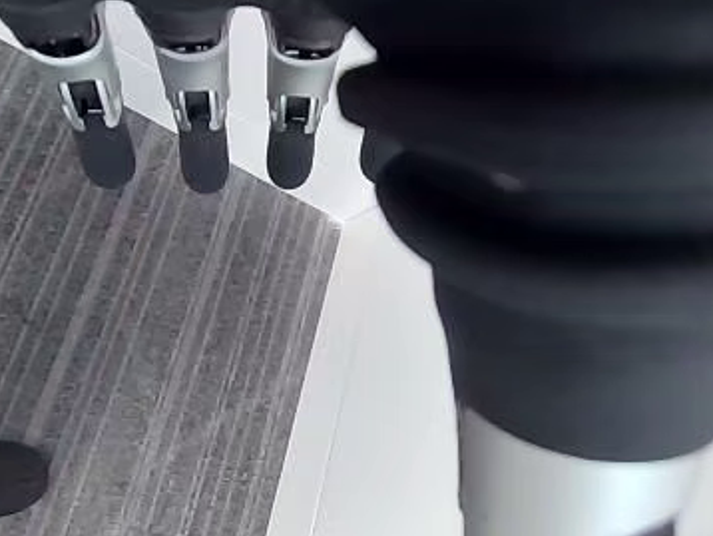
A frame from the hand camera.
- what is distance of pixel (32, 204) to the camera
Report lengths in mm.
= 612
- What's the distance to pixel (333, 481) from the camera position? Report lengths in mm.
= 633
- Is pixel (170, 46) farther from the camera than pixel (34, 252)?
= no
